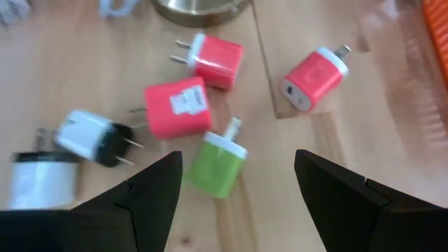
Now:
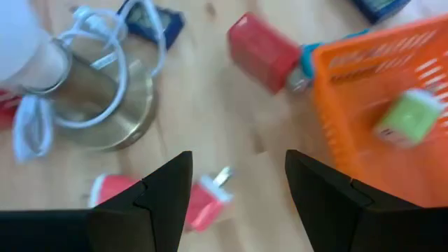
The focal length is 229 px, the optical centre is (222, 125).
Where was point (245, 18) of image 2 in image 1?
out of view
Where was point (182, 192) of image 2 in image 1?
on the gripper
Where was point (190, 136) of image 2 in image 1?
[288, 26]
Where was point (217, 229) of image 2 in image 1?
[312, 122]
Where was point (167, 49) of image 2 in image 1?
out of view
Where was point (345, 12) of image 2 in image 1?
out of view
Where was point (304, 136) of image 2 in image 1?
[411, 42]
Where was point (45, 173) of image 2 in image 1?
[117, 39]
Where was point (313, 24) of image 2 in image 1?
out of view
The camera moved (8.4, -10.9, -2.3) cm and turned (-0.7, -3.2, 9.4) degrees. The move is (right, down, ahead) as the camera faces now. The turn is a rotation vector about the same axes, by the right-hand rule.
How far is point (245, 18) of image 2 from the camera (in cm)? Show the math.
In image 1: out of view, so can't triangulate
Depth ~ 17.9 cm
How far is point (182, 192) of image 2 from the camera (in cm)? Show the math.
In image 1: it moves with the camera, so can't triangulate
Depth ~ 8.6 cm
